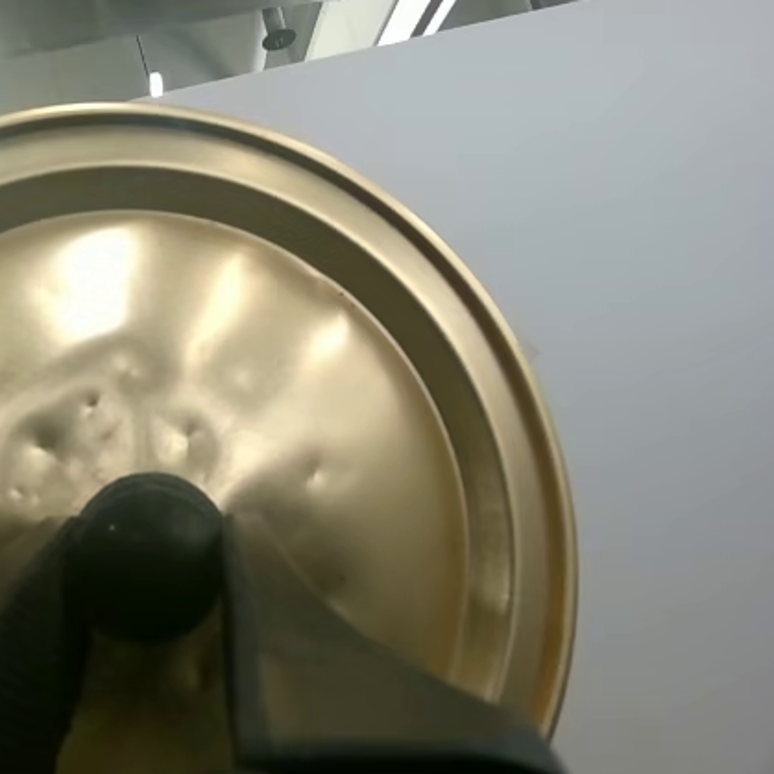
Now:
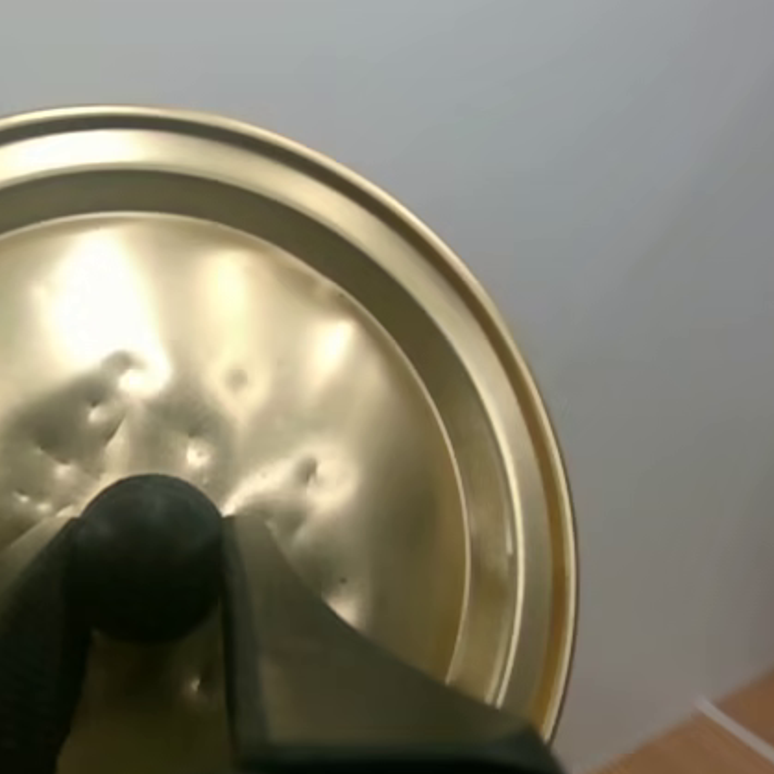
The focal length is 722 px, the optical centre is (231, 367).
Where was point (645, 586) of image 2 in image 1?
out of view
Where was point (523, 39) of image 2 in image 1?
[746, 370]
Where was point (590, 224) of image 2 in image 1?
out of view
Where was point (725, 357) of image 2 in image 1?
out of view
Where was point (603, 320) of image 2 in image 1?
out of view
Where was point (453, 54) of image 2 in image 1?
[674, 385]
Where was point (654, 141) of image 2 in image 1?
out of view
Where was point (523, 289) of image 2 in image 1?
out of view
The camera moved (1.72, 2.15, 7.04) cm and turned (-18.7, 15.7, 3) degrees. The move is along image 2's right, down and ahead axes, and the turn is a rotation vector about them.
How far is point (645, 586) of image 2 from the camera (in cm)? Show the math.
Match in image 1: out of view, so can't triangulate
Estimated depth ≈ 56.1 cm
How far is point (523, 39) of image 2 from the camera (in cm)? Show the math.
Match in image 1: (746, 370)
Lens distortion: too large to triangulate
Estimated depth ≈ 38.3 cm
